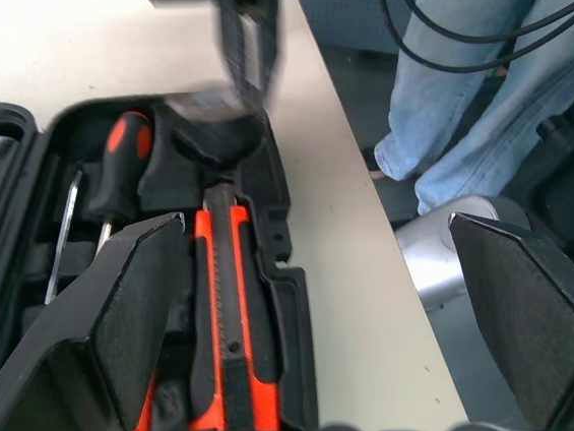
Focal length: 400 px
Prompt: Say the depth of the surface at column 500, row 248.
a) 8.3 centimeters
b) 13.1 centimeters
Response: a

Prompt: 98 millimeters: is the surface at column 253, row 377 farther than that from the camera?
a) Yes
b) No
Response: a

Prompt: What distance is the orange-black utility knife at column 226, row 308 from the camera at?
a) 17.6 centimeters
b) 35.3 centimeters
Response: a

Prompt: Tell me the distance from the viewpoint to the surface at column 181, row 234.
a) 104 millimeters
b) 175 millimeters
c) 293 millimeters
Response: a

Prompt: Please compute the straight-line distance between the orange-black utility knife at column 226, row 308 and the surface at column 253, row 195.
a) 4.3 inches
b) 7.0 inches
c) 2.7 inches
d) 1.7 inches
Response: c

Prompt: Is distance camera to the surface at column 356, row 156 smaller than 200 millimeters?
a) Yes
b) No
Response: b

